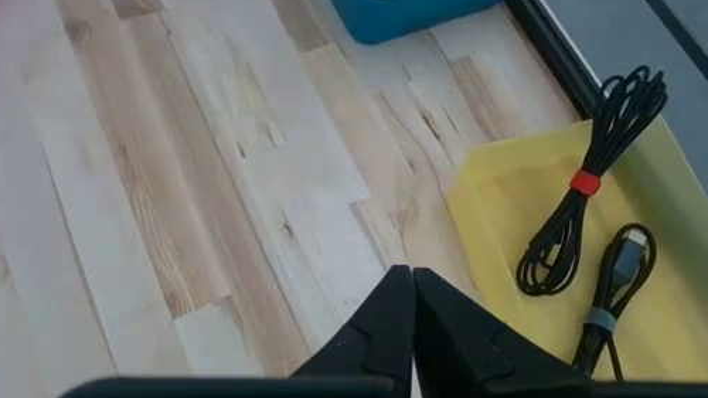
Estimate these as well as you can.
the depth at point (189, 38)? 0.414 meters
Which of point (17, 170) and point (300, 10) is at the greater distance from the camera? Point (300, 10)
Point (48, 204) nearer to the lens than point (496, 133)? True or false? True
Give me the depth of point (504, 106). 0.433 meters
